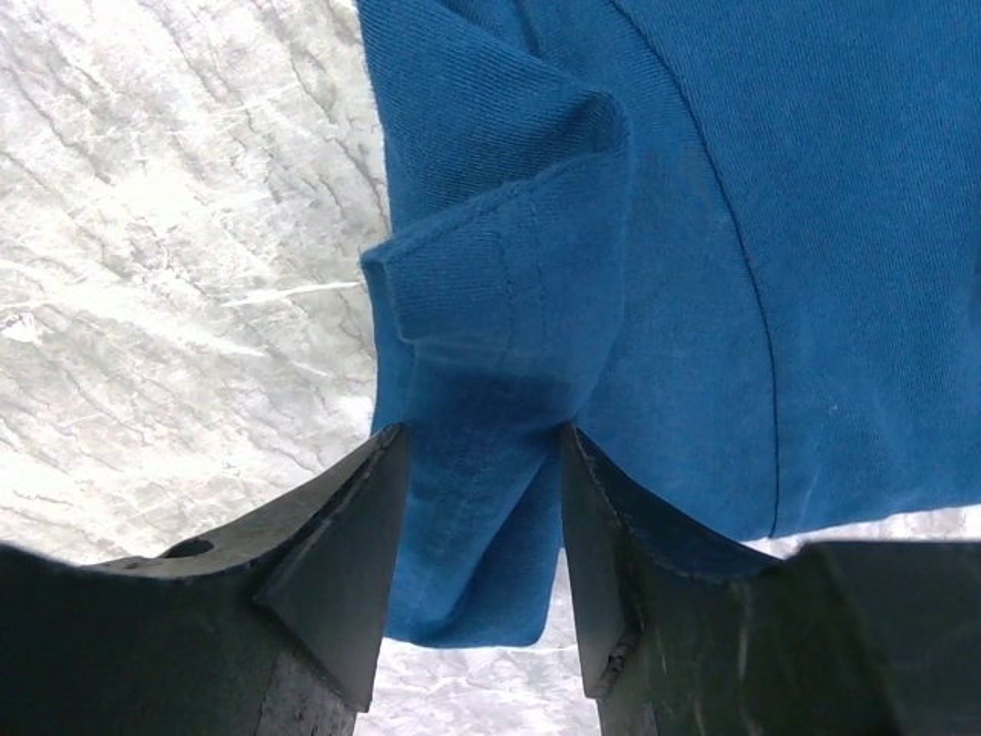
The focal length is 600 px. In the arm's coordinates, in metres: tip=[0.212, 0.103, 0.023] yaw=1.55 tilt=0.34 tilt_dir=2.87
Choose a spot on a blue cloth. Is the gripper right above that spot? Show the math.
Blue cloth: pixel (685, 223)
Going straight down, the gripper lands at: (481, 439)
Error right in the image ≈ 0.048 m
Error up in the image ≈ 0.050 m
Image right, in the arm's axes = (cos(yaw), sin(yaw)) = (cos(1.55), sin(1.55)) = (0.021, 1.000)
Image up, in the arm's axes = (-sin(yaw), cos(yaw)) = (-1.000, 0.021)
Move = error right × image right + error up × image up = 0.048 × (0.021, 1.000) + 0.050 × (-1.000, 0.021) = (-0.049, 0.049) m
Target = tip + move = (0.212, 0.103) + (-0.049, 0.049) = (0.163, 0.152) m
Length of the move = √((-0.049)² + 0.049²) = 0.069 m
Lined up (within 0.02 m)? 0.069 ≥ 0.02, so no
